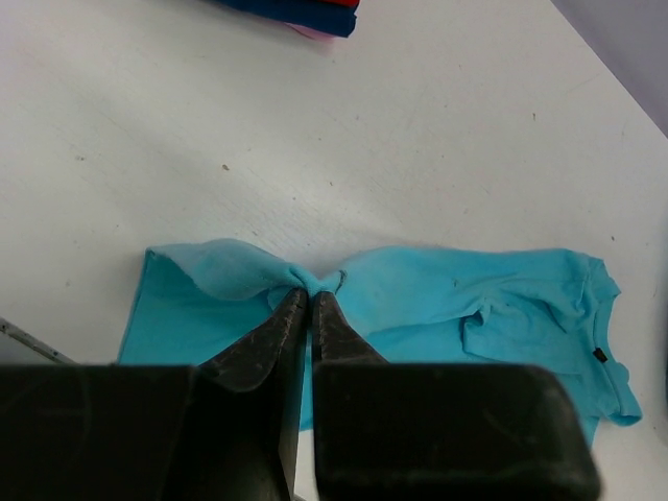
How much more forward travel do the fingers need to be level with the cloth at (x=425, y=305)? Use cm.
14 cm along the approach axis.
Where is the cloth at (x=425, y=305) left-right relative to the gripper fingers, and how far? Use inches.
From here, 4 in right.
